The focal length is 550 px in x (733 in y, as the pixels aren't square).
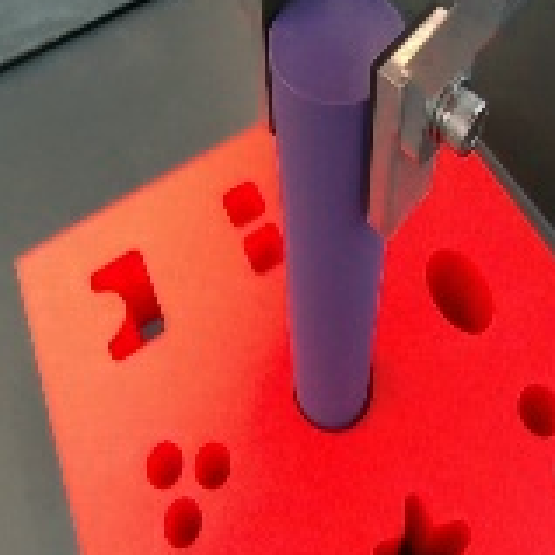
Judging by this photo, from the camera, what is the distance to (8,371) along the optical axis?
0.312 m

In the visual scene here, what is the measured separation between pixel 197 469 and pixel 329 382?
0.213ft

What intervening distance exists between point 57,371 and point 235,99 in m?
0.199

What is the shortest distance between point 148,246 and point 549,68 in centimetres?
23.0

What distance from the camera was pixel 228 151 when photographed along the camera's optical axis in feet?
0.973

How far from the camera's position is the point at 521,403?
0.233 metres

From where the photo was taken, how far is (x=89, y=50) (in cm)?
42.1

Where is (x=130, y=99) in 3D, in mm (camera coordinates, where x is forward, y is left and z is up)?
(395, 105, 96)

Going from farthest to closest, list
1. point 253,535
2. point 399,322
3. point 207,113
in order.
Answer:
point 207,113 > point 399,322 > point 253,535

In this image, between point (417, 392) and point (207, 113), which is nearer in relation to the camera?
point (417, 392)

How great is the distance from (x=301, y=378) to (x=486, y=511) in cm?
8.2

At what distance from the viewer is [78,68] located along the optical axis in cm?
41.3

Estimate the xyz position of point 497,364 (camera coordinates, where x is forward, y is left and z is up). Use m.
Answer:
(0.233, -0.096, -0.029)

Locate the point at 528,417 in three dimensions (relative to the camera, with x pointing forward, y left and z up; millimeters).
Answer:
(238, -113, -47)

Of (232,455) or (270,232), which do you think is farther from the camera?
(270,232)

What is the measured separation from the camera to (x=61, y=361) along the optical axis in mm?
251

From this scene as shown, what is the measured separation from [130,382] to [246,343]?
52 mm

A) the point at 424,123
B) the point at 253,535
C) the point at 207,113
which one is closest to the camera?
the point at 424,123

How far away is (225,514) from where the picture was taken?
0.216 m

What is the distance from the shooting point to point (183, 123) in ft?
1.247

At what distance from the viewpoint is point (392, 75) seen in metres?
0.110

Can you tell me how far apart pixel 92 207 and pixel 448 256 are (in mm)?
224
